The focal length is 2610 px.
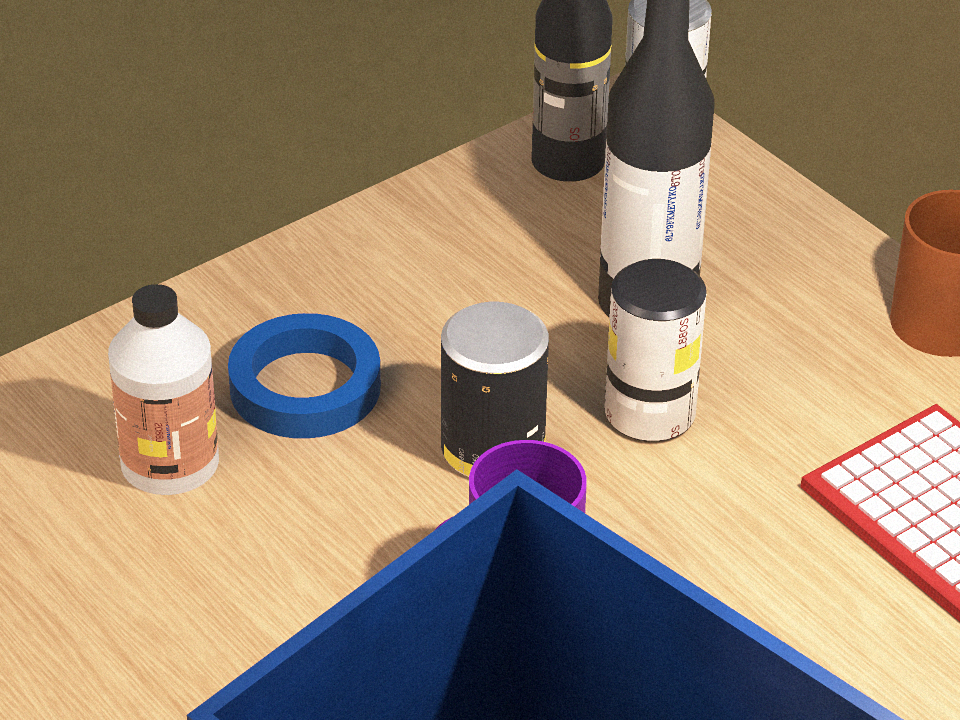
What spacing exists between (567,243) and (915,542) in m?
0.411

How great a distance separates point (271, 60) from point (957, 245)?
1602mm

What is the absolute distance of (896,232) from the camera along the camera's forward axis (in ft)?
10.335

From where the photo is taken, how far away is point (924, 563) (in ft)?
5.781

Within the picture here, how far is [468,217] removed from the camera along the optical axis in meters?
2.062

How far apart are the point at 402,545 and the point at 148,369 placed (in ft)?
0.693

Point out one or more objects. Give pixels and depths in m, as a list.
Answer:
- can (654, 349): 1.807 m

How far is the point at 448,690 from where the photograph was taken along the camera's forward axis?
5.163ft

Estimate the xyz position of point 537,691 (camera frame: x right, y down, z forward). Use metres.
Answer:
(0.036, 0.205, 1.617)

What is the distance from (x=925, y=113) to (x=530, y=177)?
4.431 ft

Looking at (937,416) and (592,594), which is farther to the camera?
(937,416)

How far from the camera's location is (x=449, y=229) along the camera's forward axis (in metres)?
2.051

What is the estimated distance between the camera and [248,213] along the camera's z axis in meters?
3.166

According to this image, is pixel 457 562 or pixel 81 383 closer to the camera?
pixel 457 562

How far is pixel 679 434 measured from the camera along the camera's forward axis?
1.868 metres

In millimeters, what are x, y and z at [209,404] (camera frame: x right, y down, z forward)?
(-186, 31, 1799)

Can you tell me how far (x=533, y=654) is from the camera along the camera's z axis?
1.599 m
